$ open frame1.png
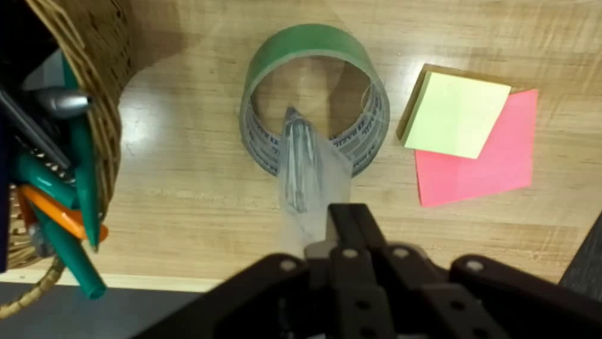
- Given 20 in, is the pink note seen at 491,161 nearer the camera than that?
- yep
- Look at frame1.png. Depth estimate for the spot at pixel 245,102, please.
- Along the camera's viewing axis, the spot at pixel 245,102 is 9.2 in out.
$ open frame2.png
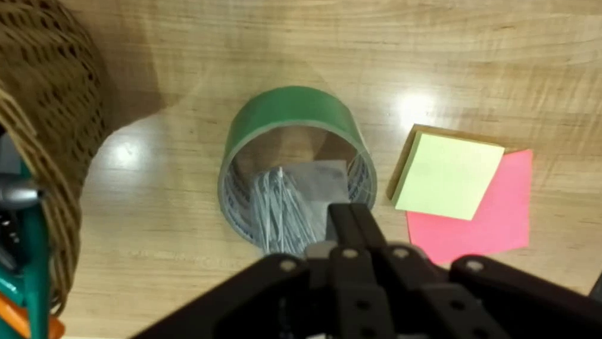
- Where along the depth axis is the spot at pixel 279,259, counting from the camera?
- The spot at pixel 279,259 is at a depth of 4.7 in.
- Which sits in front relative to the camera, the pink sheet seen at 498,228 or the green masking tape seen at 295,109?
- Out of the pink sheet seen at 498,228 and the green masking tape seen at 295,109, closest to the camera is the green masking tape.
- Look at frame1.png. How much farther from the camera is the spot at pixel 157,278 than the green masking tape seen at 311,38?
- The extra depth of the spot at pixel 157,278 over the green masking tape seen at 311,38 is 5.4 in.
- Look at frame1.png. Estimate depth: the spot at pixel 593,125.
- Seen from the camera, the spot at pixel 593,125 lies at a depth of 11.8 in.
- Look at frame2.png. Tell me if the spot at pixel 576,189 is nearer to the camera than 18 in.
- yep
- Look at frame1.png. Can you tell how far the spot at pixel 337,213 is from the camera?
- The spot at pixel 337,213 is at a depth of 6.2 in.
